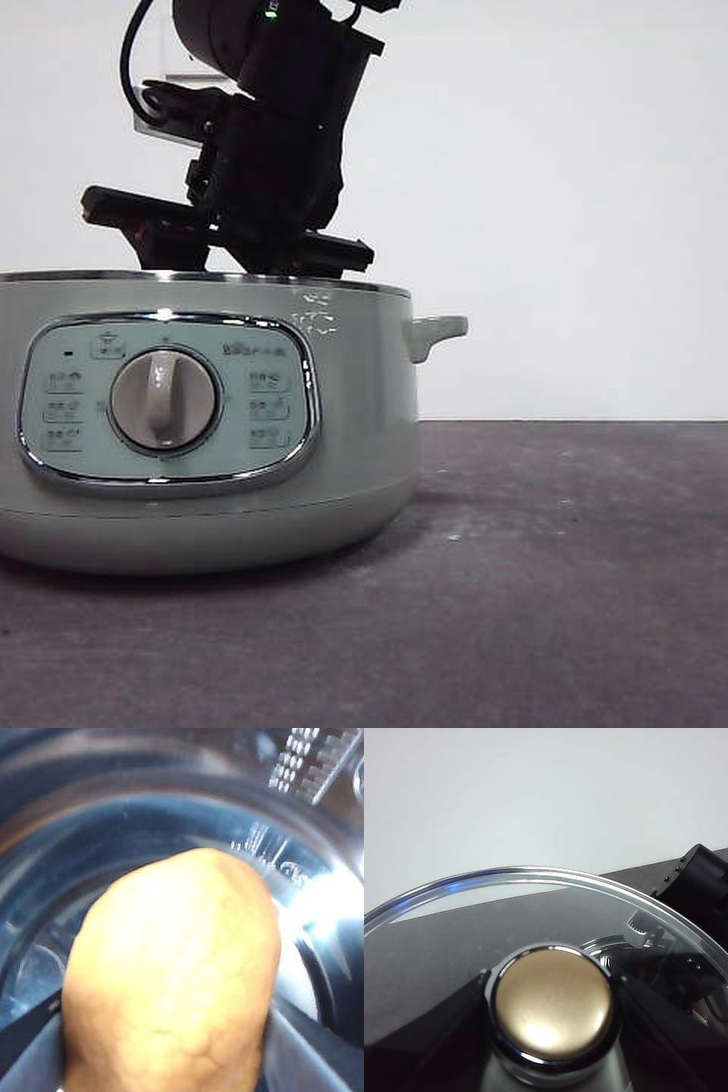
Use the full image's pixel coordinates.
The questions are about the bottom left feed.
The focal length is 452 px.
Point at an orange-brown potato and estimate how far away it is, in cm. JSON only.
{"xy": [172, 994], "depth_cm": 9.4}
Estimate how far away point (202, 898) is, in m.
0.103
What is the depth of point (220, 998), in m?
0.095
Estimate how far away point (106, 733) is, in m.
0.132
